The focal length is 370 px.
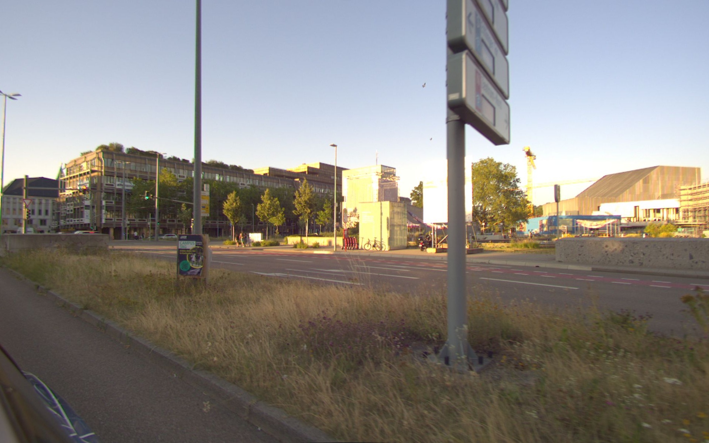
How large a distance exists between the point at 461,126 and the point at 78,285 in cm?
929

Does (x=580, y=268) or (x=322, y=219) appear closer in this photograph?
(x=580, y=268)

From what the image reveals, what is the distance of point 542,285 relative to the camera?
10804mm

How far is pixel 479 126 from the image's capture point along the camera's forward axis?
12.9 feet

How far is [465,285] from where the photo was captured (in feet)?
33.3

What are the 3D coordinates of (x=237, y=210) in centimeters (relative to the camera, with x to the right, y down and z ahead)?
(-1421, -118, 4716)

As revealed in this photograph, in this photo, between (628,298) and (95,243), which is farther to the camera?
(95,243)

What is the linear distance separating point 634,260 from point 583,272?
524 centimetres

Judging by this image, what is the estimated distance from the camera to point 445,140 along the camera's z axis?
12.6ft

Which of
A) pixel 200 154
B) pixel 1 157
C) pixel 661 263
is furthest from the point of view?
pixel 1 157

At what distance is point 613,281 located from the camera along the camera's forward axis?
12.3 m

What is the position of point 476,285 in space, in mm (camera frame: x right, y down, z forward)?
(3537, 1773, 10249)

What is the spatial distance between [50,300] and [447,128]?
8486 mm

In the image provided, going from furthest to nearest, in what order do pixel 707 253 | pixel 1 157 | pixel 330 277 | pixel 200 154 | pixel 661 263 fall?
pixel 1 157, pixel 661 263, pixel 707 253, pixel 330 277, pixel 200 154

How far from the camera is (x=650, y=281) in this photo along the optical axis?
40.9 feet

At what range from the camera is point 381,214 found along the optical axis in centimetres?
3221

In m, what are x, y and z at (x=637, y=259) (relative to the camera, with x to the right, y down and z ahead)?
(14.48, 1.91, 18.48)

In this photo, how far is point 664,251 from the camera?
17.8 meters

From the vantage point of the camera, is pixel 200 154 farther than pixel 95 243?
No

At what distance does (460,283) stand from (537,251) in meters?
21.4

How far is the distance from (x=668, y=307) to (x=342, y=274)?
8.53 meters

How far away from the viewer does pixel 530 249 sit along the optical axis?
101 ft

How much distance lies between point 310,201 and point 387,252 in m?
10.7
